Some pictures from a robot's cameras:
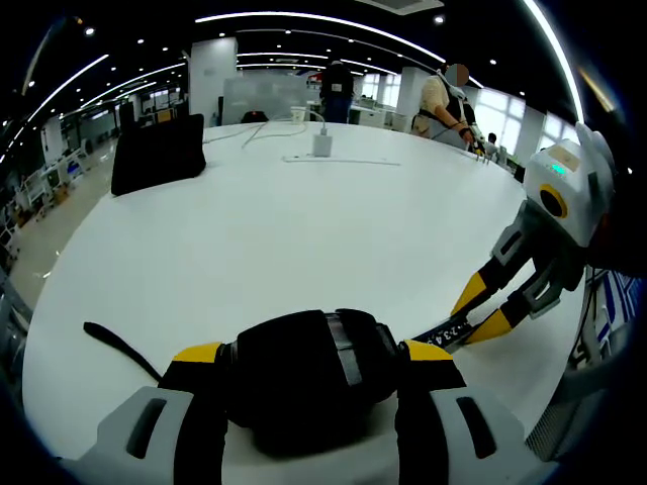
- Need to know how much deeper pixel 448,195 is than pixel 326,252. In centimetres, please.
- Depth difference is 17.7 centimeters.
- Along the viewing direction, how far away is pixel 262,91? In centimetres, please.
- Maybe 86.2 centimeters.
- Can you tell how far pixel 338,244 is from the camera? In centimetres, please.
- 24.5 centimeters or so.
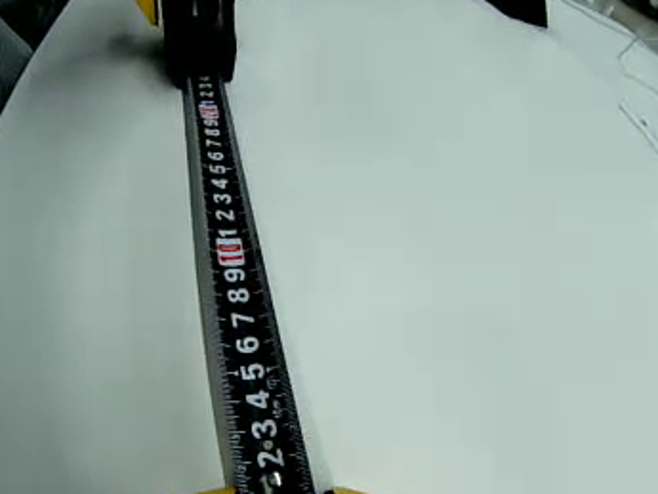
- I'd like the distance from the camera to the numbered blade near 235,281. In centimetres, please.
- The depth is 15.1 centimeters.
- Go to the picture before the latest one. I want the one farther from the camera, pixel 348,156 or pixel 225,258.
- Farther: pixel 348,156
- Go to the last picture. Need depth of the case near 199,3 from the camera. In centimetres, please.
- The camera is 21.7 centimeters from the case near 199,3.
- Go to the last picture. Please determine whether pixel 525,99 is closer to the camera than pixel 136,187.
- Nope
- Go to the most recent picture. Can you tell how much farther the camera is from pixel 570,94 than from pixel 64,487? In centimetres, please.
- 18.9 centimeters more distance.
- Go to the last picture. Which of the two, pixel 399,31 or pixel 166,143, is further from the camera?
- Farther: pixel 399,31
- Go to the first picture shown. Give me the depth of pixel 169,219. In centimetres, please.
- Looks like 24.8 centimeters.
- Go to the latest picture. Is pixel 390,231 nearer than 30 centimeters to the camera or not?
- Yep
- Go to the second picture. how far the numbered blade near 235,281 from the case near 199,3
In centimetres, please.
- Just about 19.0 centimeters.
